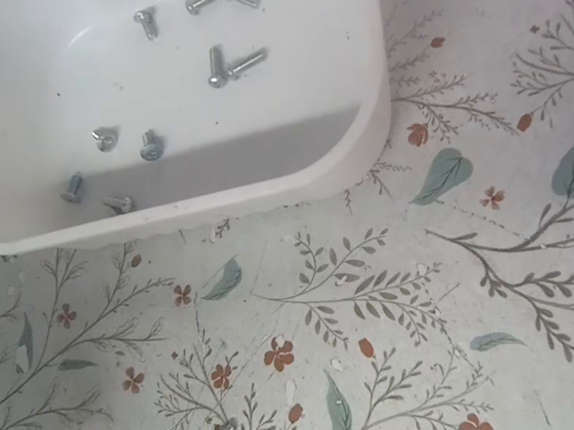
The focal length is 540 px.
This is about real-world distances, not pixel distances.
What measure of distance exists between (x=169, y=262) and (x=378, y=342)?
135mm

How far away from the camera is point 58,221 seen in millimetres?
354

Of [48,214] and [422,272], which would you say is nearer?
[422,272]

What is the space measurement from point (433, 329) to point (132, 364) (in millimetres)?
179

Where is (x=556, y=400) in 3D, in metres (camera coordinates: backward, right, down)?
(-0.228, 0.123, 0.078)

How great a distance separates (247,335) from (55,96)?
0.669 feet

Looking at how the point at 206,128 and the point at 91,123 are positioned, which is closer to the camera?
the point at 206,128

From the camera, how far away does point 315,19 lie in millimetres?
310

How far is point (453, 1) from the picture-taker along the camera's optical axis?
280mm

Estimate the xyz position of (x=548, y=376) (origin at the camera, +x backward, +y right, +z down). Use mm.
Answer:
(-231, 120, 69)

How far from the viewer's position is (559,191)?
9.54 inches

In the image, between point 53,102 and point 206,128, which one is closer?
point 206,128

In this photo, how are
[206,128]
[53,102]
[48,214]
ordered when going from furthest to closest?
[53,102]
[48,214]
[206,128]

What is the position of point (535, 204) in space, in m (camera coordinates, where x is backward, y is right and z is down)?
(-0.246, 0.120, -0.005)

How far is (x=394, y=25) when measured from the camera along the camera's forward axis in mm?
292

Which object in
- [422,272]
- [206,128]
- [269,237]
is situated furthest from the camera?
[206,128]

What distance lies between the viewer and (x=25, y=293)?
0.371 metres

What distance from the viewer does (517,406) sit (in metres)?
0.234

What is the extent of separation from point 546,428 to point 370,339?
0.297ft

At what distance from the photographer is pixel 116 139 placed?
0.356 m

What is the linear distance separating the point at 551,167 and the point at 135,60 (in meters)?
0.259

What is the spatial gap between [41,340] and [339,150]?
0.245 meters

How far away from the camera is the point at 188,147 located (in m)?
0.332
